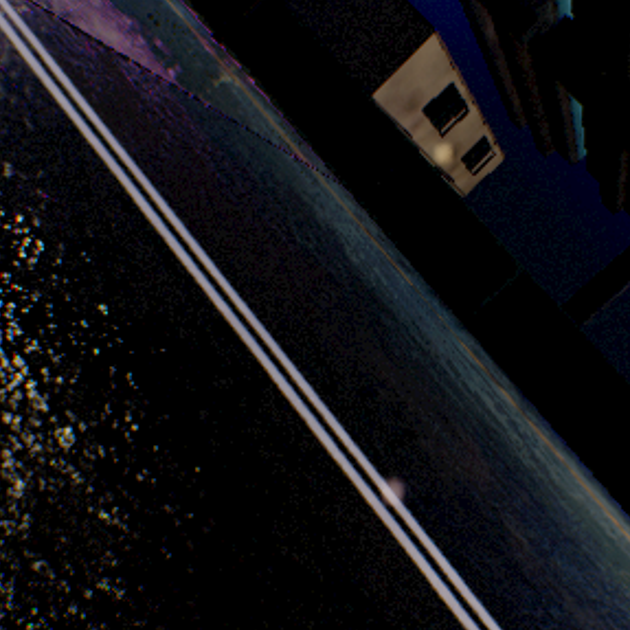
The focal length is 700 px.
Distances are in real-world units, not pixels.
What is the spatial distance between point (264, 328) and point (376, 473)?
1.15 m

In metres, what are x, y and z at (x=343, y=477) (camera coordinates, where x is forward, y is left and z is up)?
(3.82, -0.18, -0.87)

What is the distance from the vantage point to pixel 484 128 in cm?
3214

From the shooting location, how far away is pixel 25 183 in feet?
11.8

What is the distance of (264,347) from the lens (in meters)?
4.30

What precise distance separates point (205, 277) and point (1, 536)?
8.29 feet

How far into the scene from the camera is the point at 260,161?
27.0 ft

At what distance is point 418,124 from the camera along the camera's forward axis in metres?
27.3

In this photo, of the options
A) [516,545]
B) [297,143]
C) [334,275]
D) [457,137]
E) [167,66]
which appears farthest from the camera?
[457,137]

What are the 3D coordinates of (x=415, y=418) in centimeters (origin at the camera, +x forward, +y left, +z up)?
(557, -84, -82)

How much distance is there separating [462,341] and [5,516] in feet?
27.7

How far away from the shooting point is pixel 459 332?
34.1 feet

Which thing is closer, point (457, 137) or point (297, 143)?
point (297, 143)

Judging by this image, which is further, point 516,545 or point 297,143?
point 297,143

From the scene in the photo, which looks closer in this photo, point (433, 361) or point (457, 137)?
point (433, 361)

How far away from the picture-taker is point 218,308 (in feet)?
13.8

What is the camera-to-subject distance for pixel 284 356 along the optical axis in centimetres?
444

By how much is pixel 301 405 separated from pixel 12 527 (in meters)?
2.16

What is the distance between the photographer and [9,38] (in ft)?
16.1

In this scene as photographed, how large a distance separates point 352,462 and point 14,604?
2349 mm

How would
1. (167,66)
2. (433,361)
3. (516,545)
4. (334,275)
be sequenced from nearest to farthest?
(516,545) → (334,275) → (433,361) → (167,66)

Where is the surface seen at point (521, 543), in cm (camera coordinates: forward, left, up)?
(528, -162, -176)

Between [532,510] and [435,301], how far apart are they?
4.96 metres
